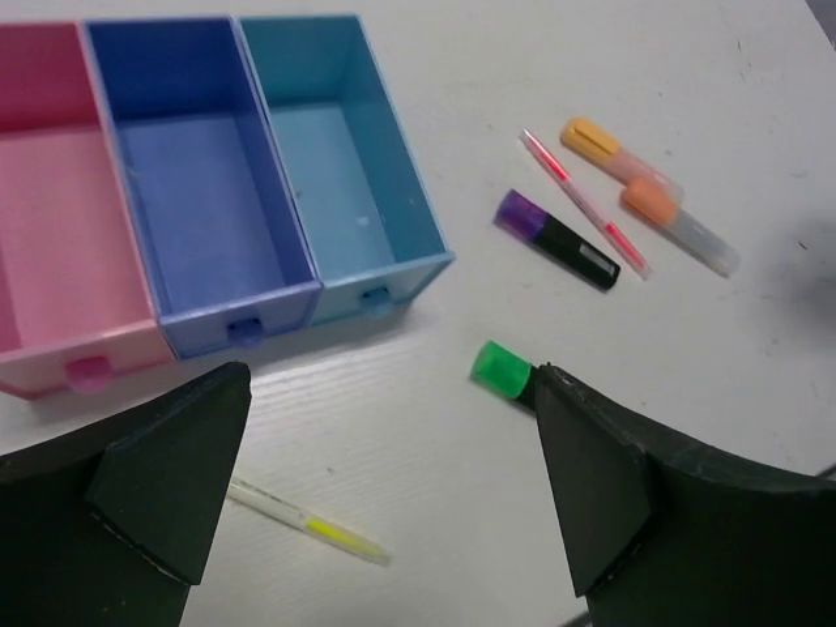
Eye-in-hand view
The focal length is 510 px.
### Please say if the pink bin at (76, 312) is on the left or right of the tool.
Left.

### Report the distance the purple-black highlighter at (520, 216) lies ahead of the fingertips along the gripper's heading.
About 20.9 cm.

### Side of the pale yellow pen at (244, 493) with respect to the end effector: left or right?
Left.

### distance from fingertips to the thin pink pen at (605, 225)?
About 31.7 cm.

### I need to center on the purple-black highlighter at (520, 216). Shift left or right?
Right.

